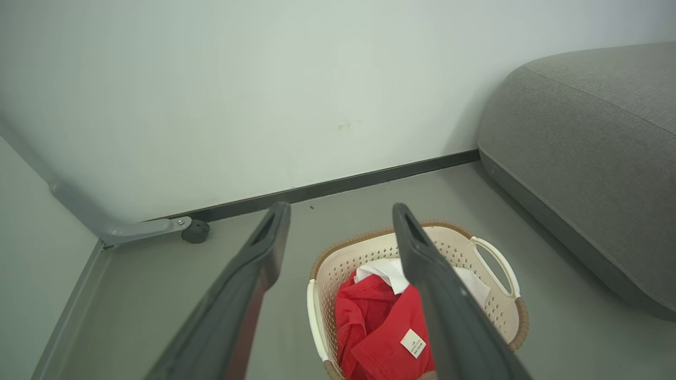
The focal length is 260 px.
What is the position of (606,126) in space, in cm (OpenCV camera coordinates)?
(44.6, -12.6, 40.3)

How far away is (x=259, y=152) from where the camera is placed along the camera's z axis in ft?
2.011

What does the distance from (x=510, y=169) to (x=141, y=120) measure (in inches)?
31.98

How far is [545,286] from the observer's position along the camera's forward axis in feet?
1.698

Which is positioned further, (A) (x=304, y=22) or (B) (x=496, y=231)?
(B) (x=496, y=231)

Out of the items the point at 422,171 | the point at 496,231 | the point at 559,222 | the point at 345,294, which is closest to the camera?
the point at 345,294

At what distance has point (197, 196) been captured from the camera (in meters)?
0.651

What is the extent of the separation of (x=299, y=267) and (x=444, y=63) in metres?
0.575

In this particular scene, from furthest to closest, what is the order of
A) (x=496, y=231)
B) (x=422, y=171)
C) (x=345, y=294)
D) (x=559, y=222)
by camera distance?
(x=422, y=171), (x=496, y=231), (x=559, y=222), (x=345, y=294)

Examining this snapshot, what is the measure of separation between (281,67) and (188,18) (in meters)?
0.171

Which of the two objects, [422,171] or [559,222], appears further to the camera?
[422,171]

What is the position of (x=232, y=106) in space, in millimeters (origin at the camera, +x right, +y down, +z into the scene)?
(-225, -199, 527)

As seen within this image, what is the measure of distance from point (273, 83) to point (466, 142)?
0.569m

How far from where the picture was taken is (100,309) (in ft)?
1.758

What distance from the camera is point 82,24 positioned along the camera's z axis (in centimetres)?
37.4

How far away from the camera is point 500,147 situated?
0.607 meters

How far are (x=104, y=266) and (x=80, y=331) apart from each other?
15.9 cm

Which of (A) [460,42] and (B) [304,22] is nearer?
(B) [304,22]

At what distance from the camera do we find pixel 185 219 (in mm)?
637

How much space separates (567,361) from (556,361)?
0.068 ft

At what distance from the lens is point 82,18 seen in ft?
1.210

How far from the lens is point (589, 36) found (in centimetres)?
59.7

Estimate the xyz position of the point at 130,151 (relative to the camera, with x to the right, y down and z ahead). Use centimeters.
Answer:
(-45.2, -11.0, 53.1)
